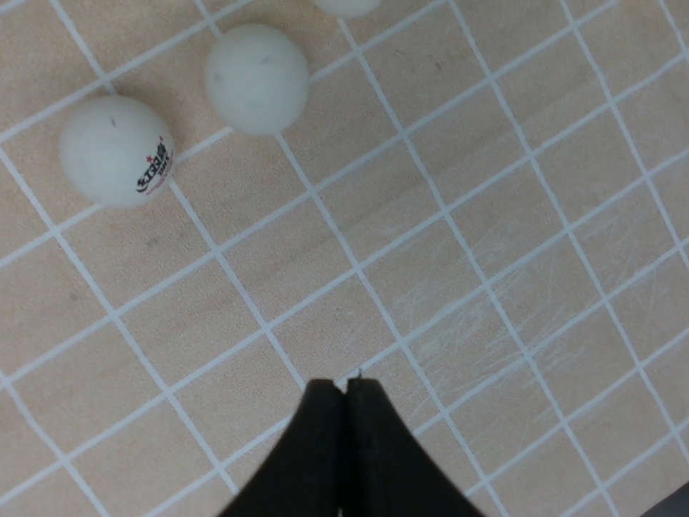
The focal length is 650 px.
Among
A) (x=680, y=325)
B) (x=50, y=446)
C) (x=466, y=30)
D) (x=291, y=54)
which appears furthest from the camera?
(x=680, y=325)

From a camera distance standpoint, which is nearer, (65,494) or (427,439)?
(65,494)

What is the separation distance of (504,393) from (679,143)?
0.147 meters

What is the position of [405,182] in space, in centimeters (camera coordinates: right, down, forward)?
(2.7, -3.3, 28.6)

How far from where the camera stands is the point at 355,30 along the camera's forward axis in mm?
276

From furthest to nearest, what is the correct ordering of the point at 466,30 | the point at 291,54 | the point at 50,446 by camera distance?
1. the point at 466,30
2. the point at 50,446
3. the point at 291,54

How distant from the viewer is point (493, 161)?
29.5 centimetres

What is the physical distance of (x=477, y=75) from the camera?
29.1 cm

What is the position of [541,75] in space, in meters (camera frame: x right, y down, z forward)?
(0.089, -0.083, 0.299)

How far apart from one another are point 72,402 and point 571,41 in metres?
0.267

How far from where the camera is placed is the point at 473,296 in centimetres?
29.8

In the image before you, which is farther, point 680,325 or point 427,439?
point 680,325

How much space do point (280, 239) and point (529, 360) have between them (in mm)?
132

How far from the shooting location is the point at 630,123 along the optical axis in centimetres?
31.2

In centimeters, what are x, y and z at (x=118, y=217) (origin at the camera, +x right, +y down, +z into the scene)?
(-9.0, -1.6, 25.7)

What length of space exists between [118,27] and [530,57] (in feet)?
0.581

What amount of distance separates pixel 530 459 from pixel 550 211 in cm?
11.8

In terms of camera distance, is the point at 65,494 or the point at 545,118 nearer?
the point at 65,494

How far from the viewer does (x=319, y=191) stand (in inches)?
10.88

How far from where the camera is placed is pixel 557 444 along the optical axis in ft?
1.031

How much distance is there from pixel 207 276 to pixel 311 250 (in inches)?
1.77

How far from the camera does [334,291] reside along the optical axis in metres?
0.281

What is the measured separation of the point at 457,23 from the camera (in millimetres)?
287
